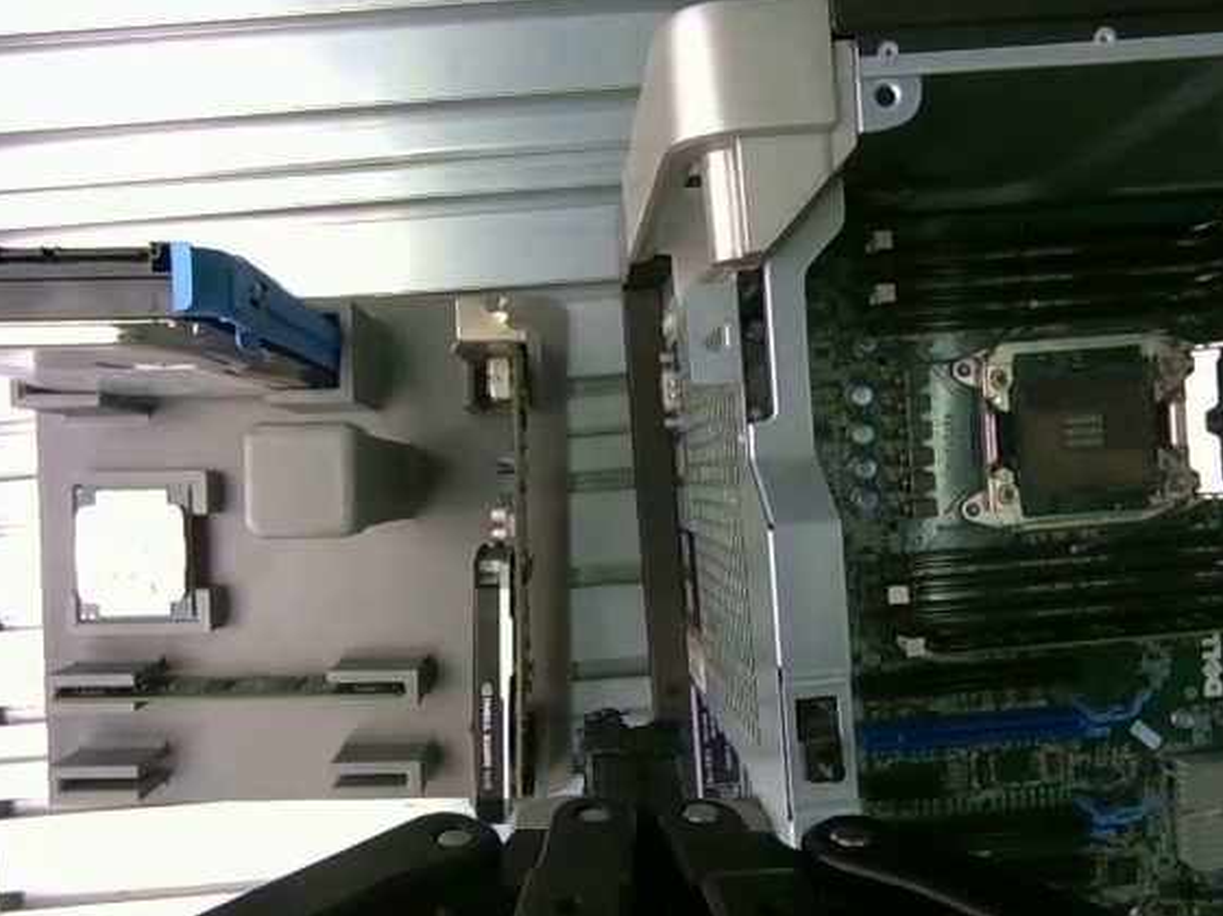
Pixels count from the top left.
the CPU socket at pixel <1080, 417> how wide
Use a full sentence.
The physical width of the CPU socket at pixel <1080, 417> comes out to 8.2 cm.

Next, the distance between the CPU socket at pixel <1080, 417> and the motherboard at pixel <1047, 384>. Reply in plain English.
Straight-line distance, the CPU socket at pixel <1080, 417> to the motherboard at pixel <1047, 384>: 1.9 cm.

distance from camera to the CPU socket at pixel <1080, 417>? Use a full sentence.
The CPU socket at pixel <1080, 417> sits 34.2 cm from the camera.

